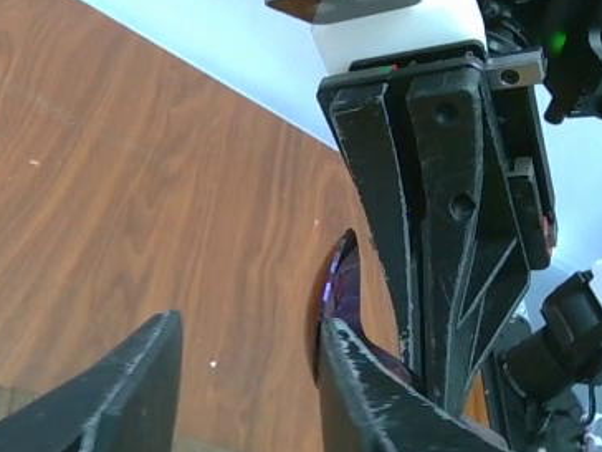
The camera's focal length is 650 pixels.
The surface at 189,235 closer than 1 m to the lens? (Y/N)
Y
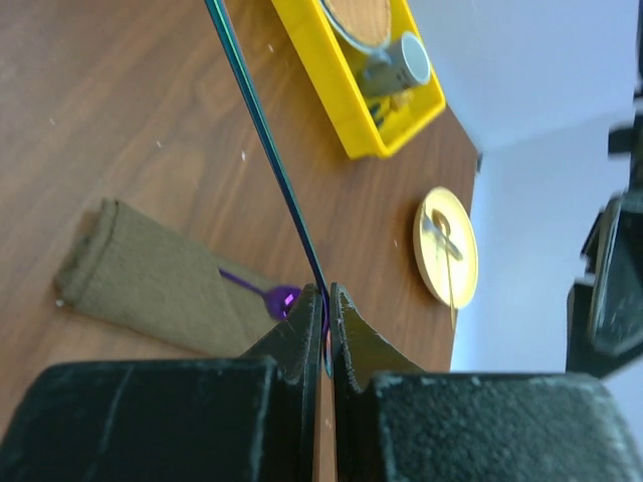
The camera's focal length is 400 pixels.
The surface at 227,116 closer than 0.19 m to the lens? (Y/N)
N
